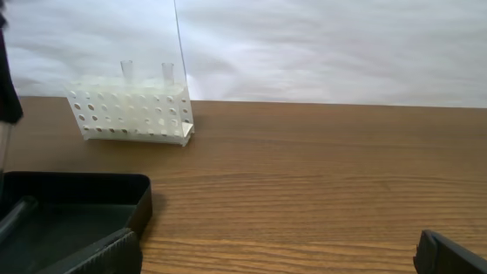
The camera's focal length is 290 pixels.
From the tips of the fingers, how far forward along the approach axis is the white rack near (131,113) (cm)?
35.2
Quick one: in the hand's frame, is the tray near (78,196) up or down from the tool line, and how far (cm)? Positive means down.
12.7
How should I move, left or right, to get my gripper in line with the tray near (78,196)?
left
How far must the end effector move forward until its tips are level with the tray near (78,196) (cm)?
20.2
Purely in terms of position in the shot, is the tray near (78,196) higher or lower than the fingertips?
higher
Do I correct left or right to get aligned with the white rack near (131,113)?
left
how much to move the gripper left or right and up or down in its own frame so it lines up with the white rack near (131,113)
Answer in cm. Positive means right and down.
-23.8, 7.5
